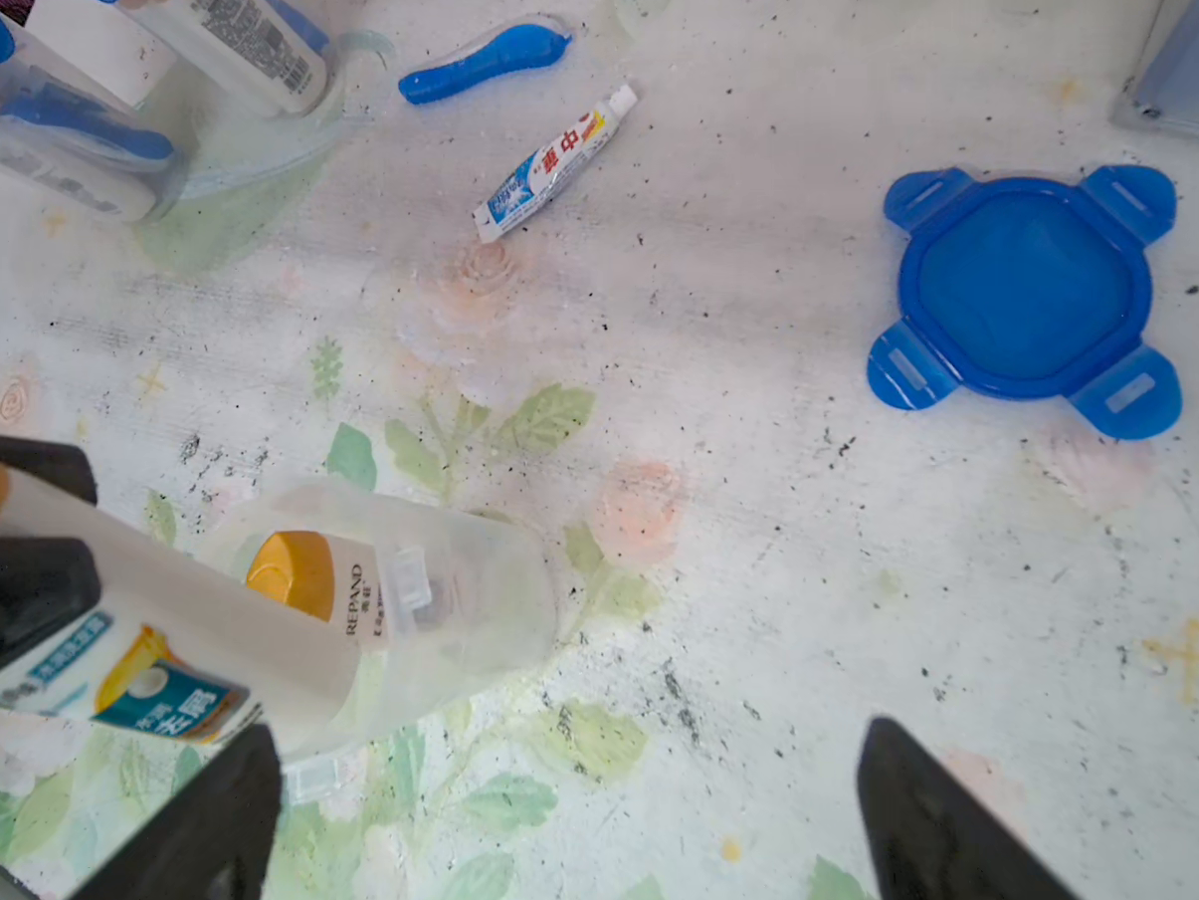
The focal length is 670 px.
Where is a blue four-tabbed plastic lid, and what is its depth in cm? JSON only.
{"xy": [1022, 269], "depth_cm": 27.0}
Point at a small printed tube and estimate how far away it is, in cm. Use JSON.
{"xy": [544, 173], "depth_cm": 35.6}
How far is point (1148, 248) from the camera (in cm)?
26.2
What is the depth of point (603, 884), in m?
0.278
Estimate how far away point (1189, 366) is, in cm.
25.0
